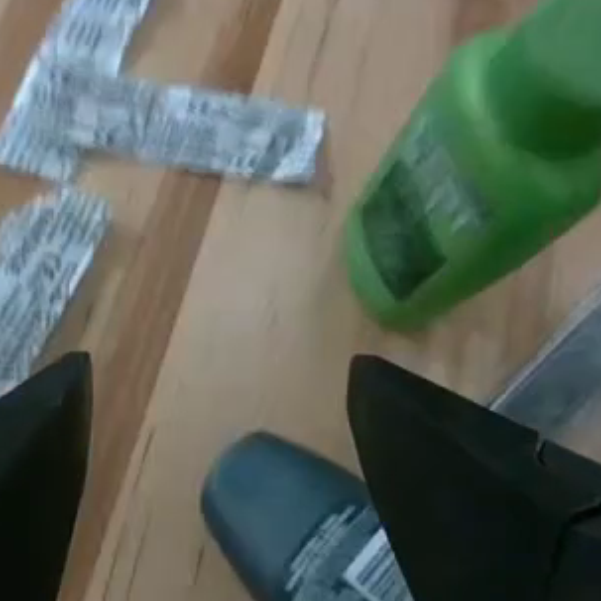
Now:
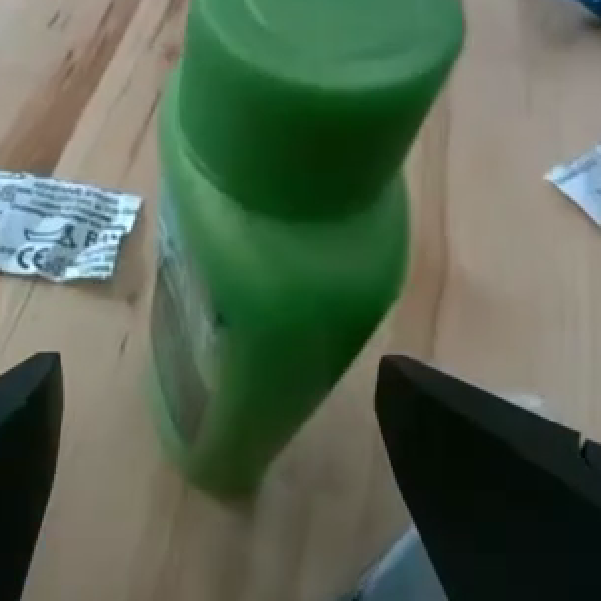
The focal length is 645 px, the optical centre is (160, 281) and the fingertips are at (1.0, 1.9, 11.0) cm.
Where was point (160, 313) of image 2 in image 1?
[383, 206]
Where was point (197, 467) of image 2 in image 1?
[399, 313]
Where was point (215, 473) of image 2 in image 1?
[410, 317]
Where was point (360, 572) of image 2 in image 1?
[502, 382]
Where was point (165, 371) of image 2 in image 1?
[383, 247]
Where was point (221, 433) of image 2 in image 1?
[436, 288]
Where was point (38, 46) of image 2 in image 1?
out of view
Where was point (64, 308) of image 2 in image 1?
[276, 200]
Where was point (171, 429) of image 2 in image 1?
[381, 288]
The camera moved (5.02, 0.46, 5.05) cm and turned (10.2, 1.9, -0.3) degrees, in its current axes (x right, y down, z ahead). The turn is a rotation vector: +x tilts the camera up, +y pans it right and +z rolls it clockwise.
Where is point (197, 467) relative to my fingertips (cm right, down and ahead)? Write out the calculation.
Same point in image 1: (399, 313)
Lens distortion: small
Without the rotation = (399, 313) rotated by (-10.2, -1.9, 0.3) degrees = (380, 431)
Disparity in x = 380 − 197 = 183 px
Pixels from centre = 380 − 160 = 220 px
Depth = (focal length × move right − pixels from centre × move ahead) / disparity = (645 × 5.02 − 220 × 5.05) / 183 = (3237.9 − 1111) / 183 = 2126.9 / 183 = 11.6 cm
Right of the camera = (x − centre x) × depth / focal length = (197 − 160) × 11.6 / 645 = 0.7 cm
Down from the camera = (y − centre y) × depth / focal length = (467 − 281) × 11.6 / 645 = 3.3 cm
From the fingertips = (right, down, depth) − fingertips = (0.7, 3.3, 11.6) − (1.0, 1.9, 11.0) = (-0.3, 1.4, 0.6) cm
Between the fingers? maybe
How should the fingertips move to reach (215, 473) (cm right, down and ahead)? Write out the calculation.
Same point in image 1: (410, 317)
Lens distortion: small
Without the rotation = (410, 317) rotated by (-10.2, -1.9, 0.3) degrees = (391, 435)
Disparity in x = 391 − 215 = 176 px
Pixels from centre = 391 − 160 = 231 px
Depth = (focal length × move right − pixels from centre × move ahead) / disparity = (645 × 5.02 − 231 × 5.05) / 176 = (3237.9 − 1166.55) / 176 = 2071.35 / 176 = 11.8 cm
Right of the camera = (x − centre x) × depth / focal length = (215 − 160) × 11.8 / 645 = 1.0 cm
Down from the camera = (y − centre y) × depth / focal length = (473 − 281) × 11.8 / 645 = 3.5 cm
From the fingertips = (right, down, depth) − fingertips = (1.0, 3.5, 11.8) − (1.0, 1.9, 11.0) = (0.0, 1.6, 0.8) cm
Between the fingers? maybe
